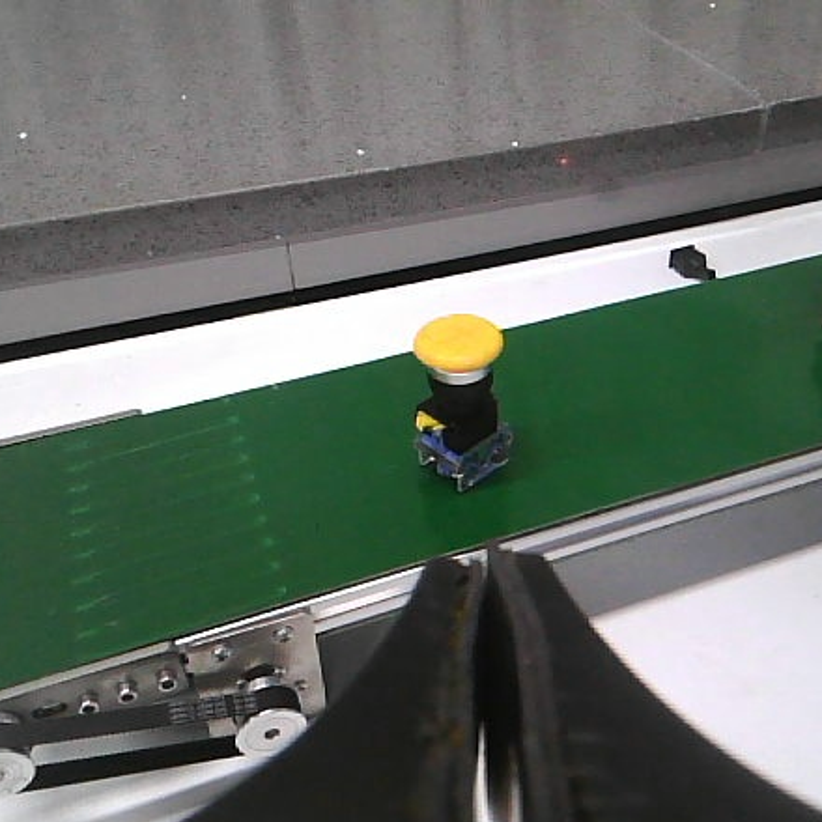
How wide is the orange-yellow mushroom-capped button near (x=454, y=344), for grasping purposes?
3.7 cm.
